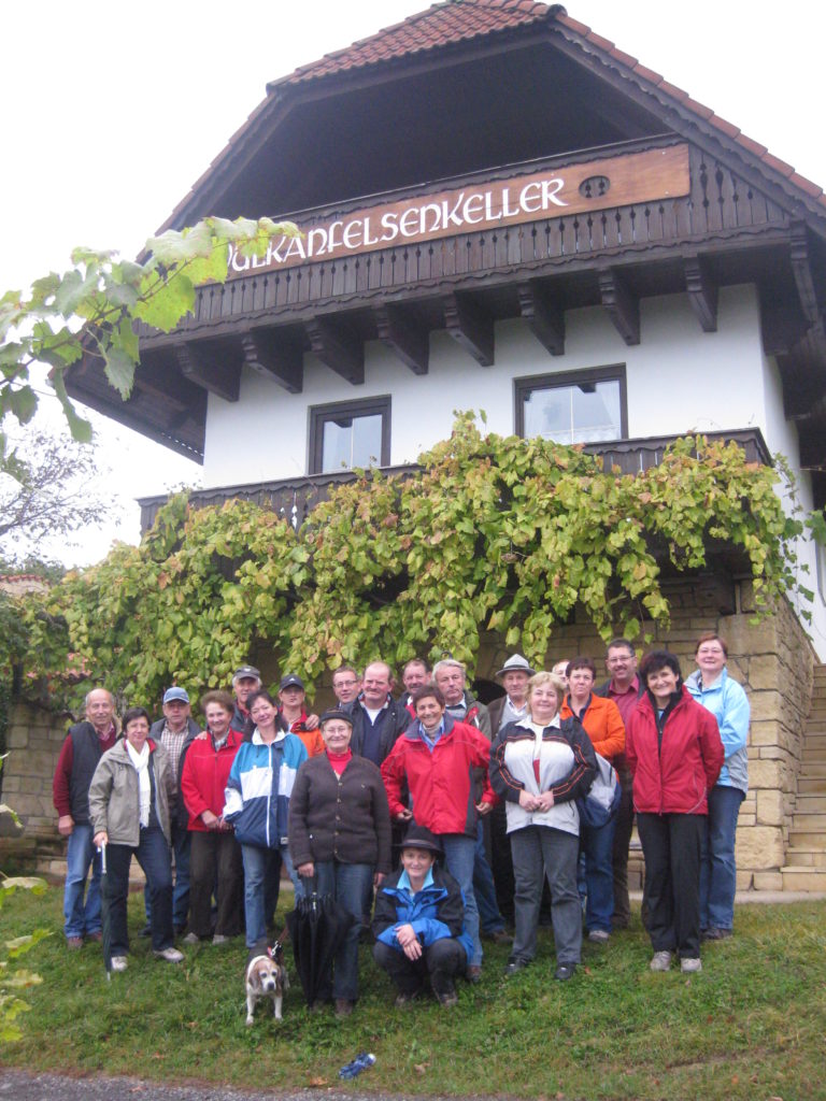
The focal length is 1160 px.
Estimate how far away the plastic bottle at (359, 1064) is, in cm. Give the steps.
Edge pixels: (338, 1077), (374, 1055)
True size: about 21.7 cm
Size in pixels = sqrt((374 - 338)^2 + (1077 - 1055)^2) = 42 px
Distance = focal length * true size / size in pixels = 1160 * 21.7 / 42 = 599.3 cm
